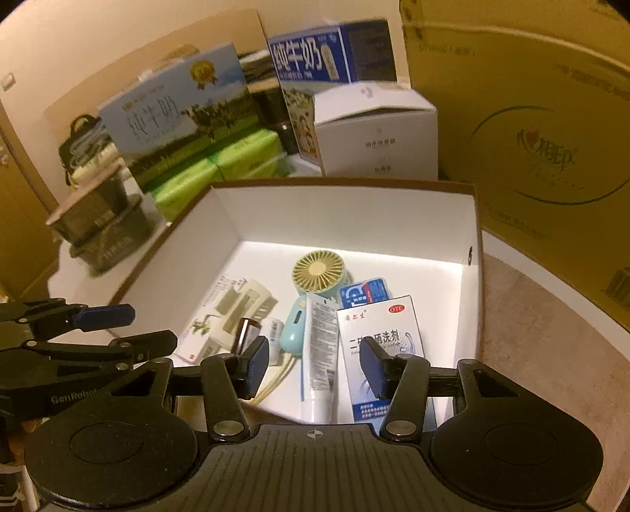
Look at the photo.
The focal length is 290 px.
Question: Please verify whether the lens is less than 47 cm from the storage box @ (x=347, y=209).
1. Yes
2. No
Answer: 1

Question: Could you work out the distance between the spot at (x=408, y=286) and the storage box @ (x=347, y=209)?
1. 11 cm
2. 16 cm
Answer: 1

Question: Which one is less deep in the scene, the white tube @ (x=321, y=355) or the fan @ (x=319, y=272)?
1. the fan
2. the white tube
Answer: 2

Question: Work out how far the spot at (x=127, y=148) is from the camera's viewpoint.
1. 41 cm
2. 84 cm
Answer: 1

